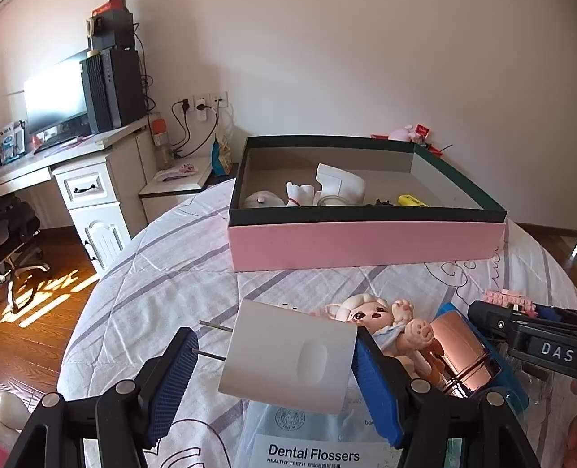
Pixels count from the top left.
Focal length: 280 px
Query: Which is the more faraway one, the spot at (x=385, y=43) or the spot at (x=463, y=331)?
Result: The spot at (x=385, y=43).
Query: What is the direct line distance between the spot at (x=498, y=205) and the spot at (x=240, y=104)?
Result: 50.2 in.
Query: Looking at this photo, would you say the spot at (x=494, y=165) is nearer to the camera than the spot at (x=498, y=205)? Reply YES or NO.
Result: NO.
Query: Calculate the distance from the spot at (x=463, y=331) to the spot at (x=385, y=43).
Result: 57.6 in.
